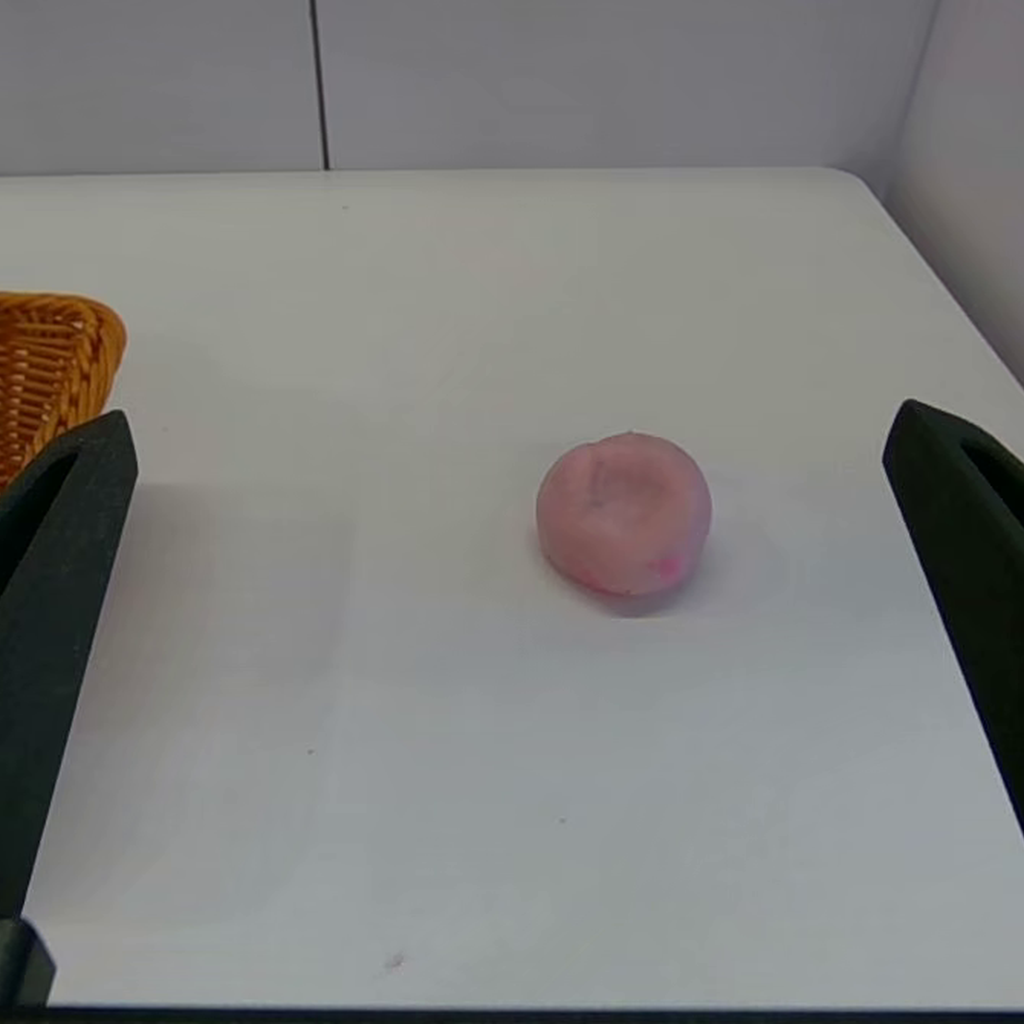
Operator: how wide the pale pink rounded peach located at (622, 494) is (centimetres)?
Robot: Approx. 5.8 cm.
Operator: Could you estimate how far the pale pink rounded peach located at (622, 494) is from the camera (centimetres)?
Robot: Approx. 33.8 cm.
